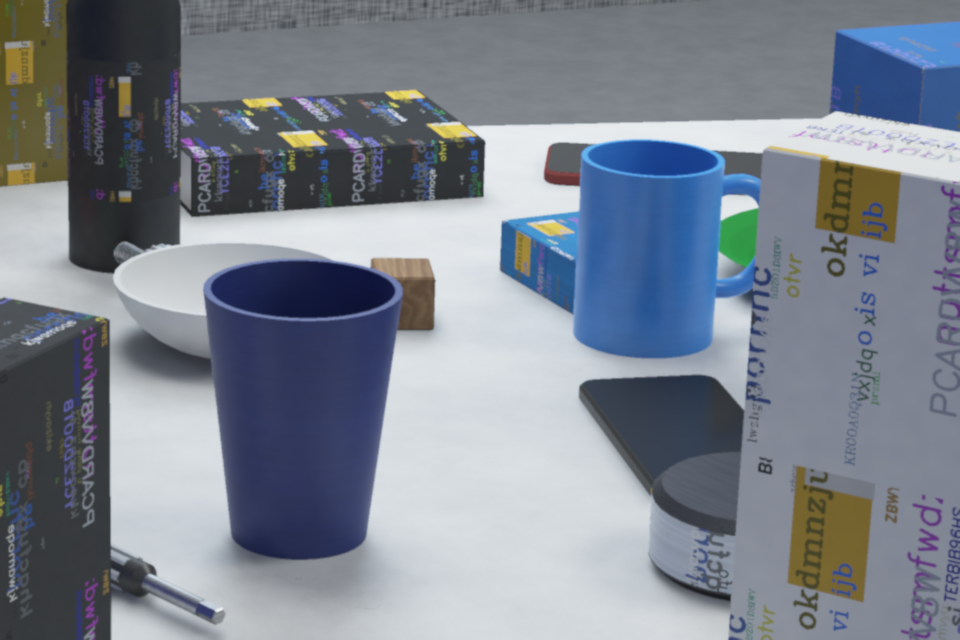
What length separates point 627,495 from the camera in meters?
1.247

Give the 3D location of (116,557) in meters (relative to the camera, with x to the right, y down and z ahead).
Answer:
(-0.143, 0.094, 1.128)

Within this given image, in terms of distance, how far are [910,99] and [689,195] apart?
0.165 metres

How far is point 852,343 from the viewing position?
0.990 metres

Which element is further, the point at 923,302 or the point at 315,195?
the point at 315,195

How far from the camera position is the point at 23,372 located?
87.8cm

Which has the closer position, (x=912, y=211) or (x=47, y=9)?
(x=912, y=211)

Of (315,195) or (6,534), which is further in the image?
(315,195)

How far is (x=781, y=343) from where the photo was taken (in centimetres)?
100.4

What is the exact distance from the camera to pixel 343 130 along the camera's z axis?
5.496 feet

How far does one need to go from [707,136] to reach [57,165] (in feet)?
1.387

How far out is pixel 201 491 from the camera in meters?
1.233

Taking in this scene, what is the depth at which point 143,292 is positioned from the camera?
1426 millimetres

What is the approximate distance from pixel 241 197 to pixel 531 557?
1.641ft

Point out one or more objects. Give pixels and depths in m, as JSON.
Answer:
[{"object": "book", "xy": [325, 153], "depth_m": 1.633}, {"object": "cup", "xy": [301, 399], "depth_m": 1.137}]

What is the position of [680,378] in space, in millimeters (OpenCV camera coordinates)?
(96, 28, 1368)

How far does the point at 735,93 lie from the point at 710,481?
11.689 ft

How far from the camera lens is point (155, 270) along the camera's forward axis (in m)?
1.439
